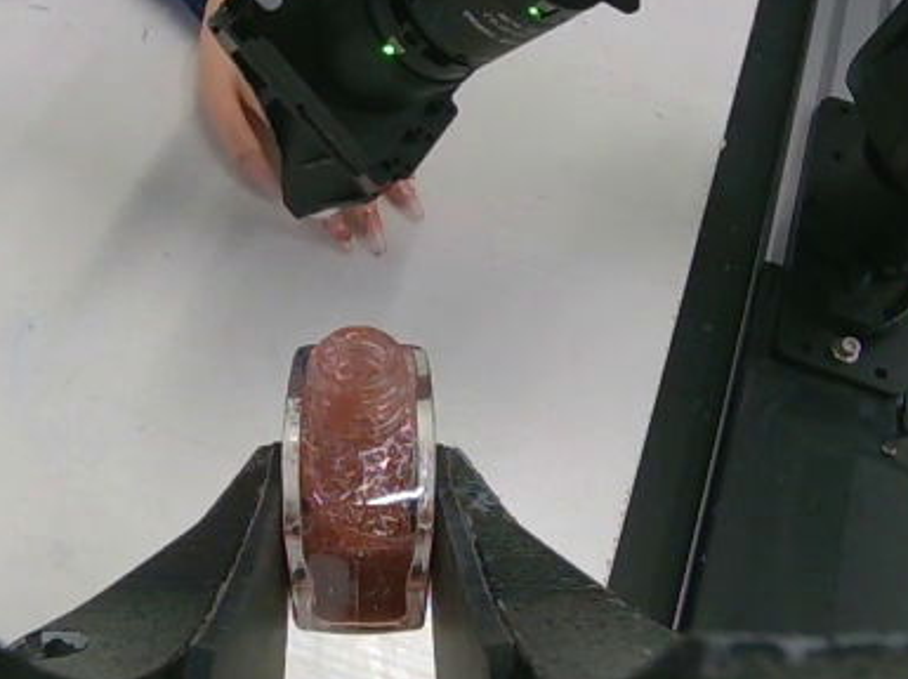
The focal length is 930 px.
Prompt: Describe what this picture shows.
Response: Dark gripper jaws hold a clear container with reddish contents above a white surface, while a person's hand is partly hidden behind a black device with green lights.

Prompt: Grasp planning: width of the small reddish-pink bottle @ <359, 465>? Roughly is fine.
Response: 2 centimetres.

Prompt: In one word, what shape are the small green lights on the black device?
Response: Round

Prompt: Now determine: the item @ <817, 394> or the small reddish-pink bottle @ <359, 465>, which is farther from the camera?
Response: The item @ <817, 394>.

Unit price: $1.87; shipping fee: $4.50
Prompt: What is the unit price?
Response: The unit price is $1.87.

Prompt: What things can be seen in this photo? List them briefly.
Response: Gripper jaws, clear reddish container, black robotic device, human hand, white surface, black frame

Prompt: How far is the small reddish-pink bottle @ <359, 465> located from the item @ <817, 394>? Roughly is fine.
Response: 41 centimetres.

Prompt: The small reddish-pink bottle @ <359, 465>: how long? Roughly is fine.
Response: 5 centimetres.

